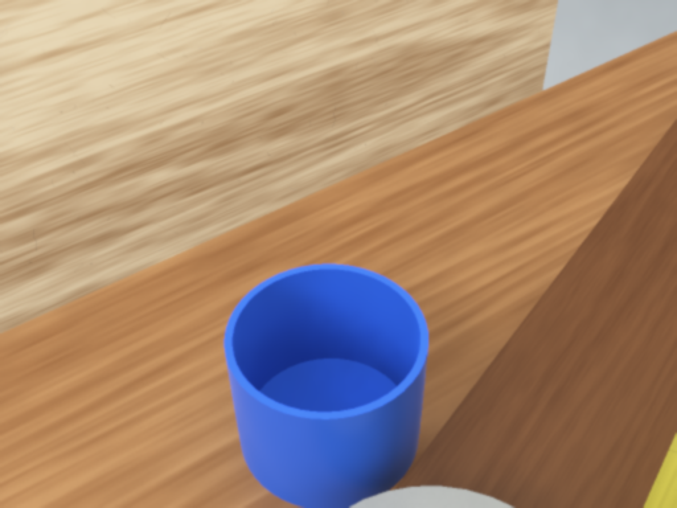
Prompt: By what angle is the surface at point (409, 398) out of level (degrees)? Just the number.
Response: 90

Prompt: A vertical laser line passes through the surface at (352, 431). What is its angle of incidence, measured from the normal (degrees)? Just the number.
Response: 90

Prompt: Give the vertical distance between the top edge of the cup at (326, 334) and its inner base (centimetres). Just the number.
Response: 5.0

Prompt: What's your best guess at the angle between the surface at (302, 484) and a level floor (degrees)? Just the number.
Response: 89

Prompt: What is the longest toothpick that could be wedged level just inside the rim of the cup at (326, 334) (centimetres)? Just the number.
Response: 6.3

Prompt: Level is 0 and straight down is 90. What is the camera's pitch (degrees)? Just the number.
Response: 43

